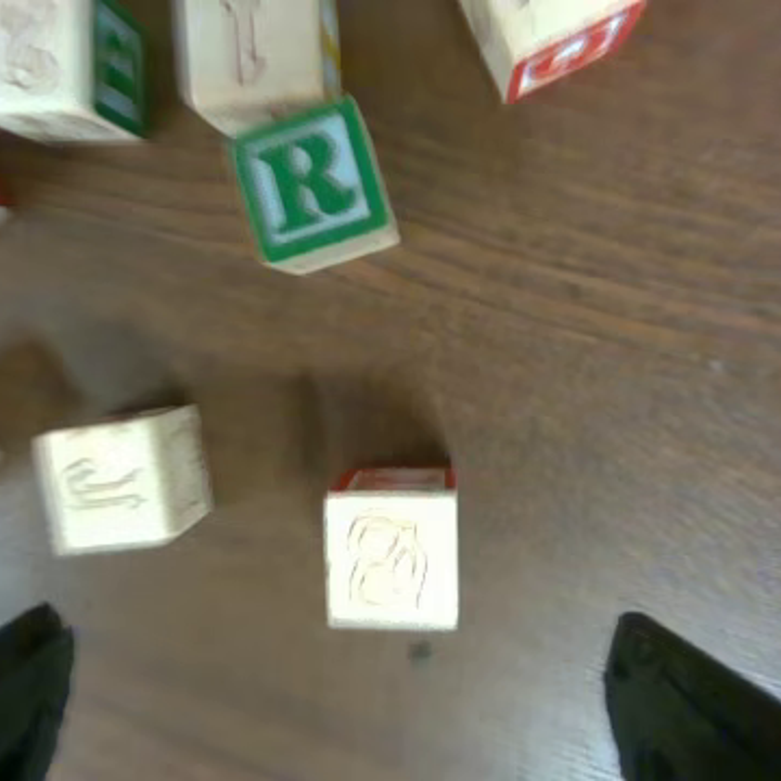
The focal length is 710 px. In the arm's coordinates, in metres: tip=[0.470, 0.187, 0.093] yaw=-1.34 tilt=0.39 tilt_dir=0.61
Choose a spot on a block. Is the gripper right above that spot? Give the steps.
Block: at (391, 506)
Going straight down, the gripper lands at: (377, 527)
Offset right in the image ≈ 0.003 m
Offset up in the image ≈ 0.005 m
Image right, in the arm's axes = (cos(yaw), sin(yaw)) = (cos(-1.34), sin(-1.34)) = (0.229, -0.973)
Image up, in the arm's axes = (-sin(yaw), cos(yaw)) = (0.973, 0.229)
Move = offset right · image right + offset up · image up = 0.003 · (0.229, -0.973) + 0.005 · (0.973, 0.229) = (0.006, -0.002) m
Target = tip + move = (0.470, 0.187) + (0.006, -0.002) = (0.476, 0.185) m
Length of the move = √(0.006² + (-0.002)²) = 0.006 m
Lined up (within 0.02 m)? 0.006 < 0.02, so yes
